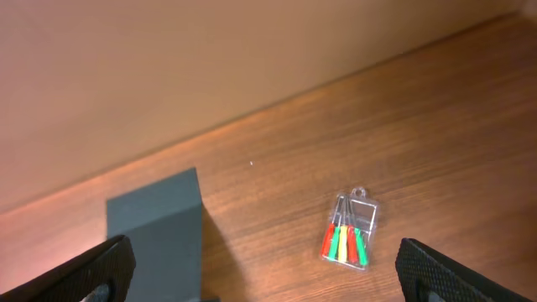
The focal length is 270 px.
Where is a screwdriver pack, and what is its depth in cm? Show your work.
Location: (346, 250)
Edge pixels: (343, 264), (362, 188)
Size in the image = sqrt((362 - 343)^2 + (264 - 188)^2) = 78 px
Actual size ≈ 12.8 cm
Distance = focal length * actual size / size in the image = 270 * 12.8 / 78 = 44.3 cm
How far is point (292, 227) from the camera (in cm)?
46.2
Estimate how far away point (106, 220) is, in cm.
53.8
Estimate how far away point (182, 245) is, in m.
0.47
